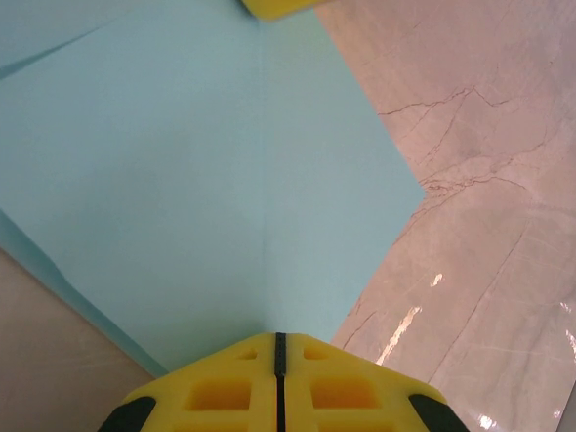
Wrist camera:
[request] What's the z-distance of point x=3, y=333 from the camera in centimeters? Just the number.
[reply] 6.5
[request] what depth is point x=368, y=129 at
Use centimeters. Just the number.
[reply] 11.8
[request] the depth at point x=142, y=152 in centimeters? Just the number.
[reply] 7.9
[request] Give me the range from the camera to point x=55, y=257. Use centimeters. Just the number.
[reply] 6.9
